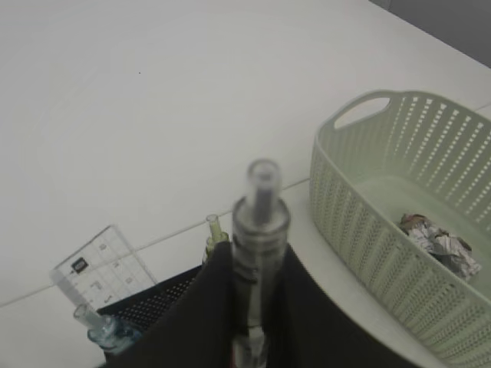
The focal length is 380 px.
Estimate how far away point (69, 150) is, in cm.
38.8
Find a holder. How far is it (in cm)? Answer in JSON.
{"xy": [153, 303], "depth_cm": 17.5}
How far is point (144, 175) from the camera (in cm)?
37.1
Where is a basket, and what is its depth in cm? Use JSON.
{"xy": [368, 222], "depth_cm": 24.8}
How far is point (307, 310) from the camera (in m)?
0.08
